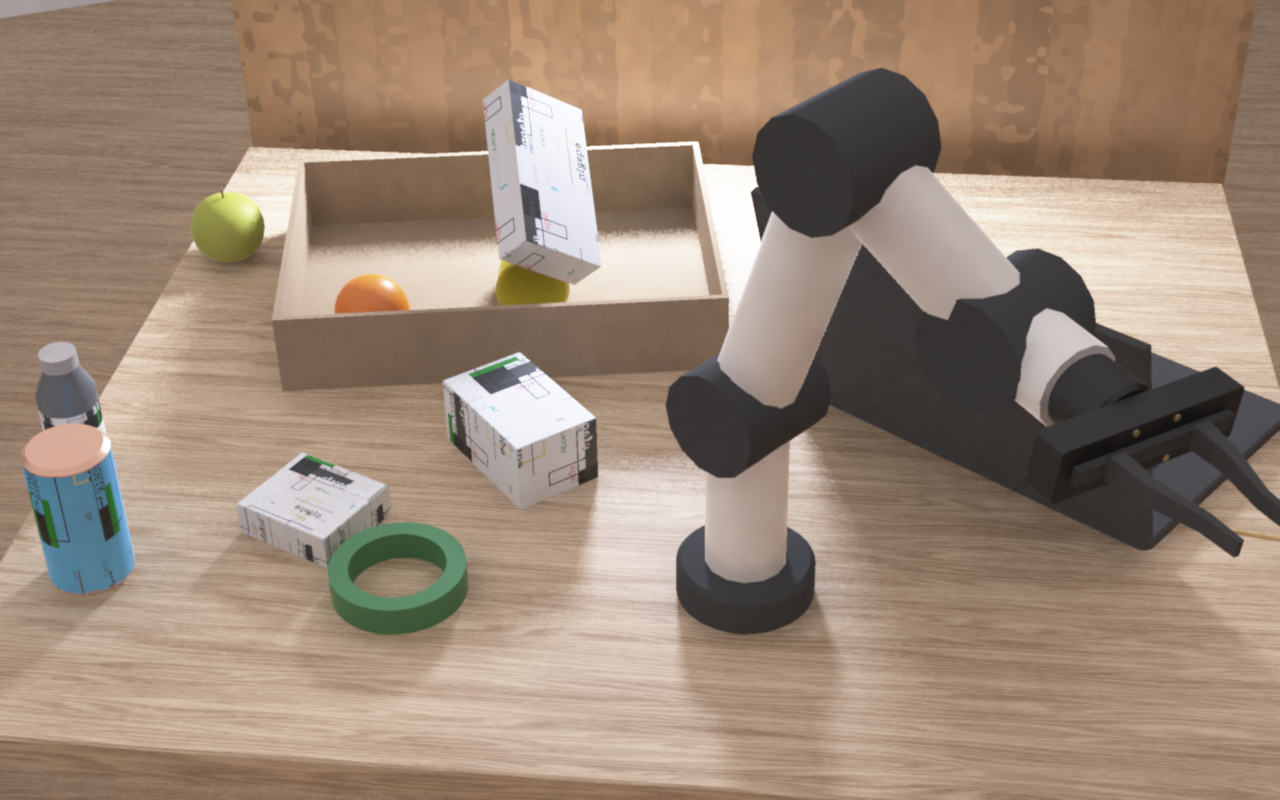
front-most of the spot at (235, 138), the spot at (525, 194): The spot at (525, 194)
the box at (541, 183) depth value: 1.75 m
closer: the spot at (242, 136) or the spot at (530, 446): The spot at (530, 446)
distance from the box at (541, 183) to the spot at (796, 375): 0.50 m
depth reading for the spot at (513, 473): 1.56 m
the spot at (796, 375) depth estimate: 1.33 m
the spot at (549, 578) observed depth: 1.51 m
